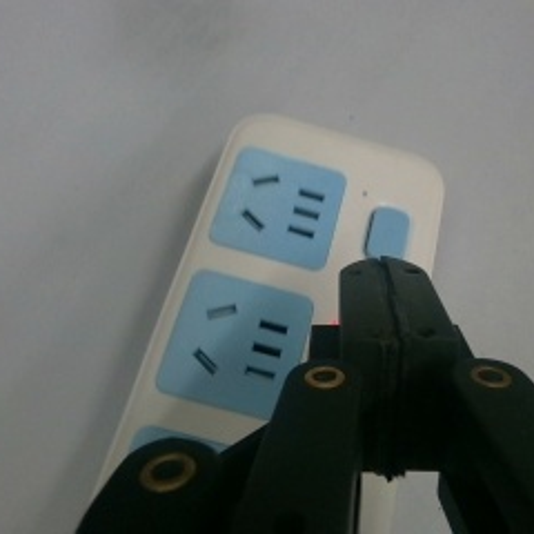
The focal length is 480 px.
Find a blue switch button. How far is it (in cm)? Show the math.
Pixel: (388, 232)
Endpoints: (368, 232), (408, 232)
Size in the image = 408 − 368 = 40 px
True size ≈ 1.2 cm
Depth = focal length × true size ÷ size in the image = 480 × 1.2 ÷ 40 = 14.4 cm
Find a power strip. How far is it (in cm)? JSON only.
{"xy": [196, 305], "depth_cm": 12.9}
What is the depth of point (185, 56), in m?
0.194
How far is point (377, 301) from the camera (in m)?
0.089
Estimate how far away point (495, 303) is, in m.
0.172
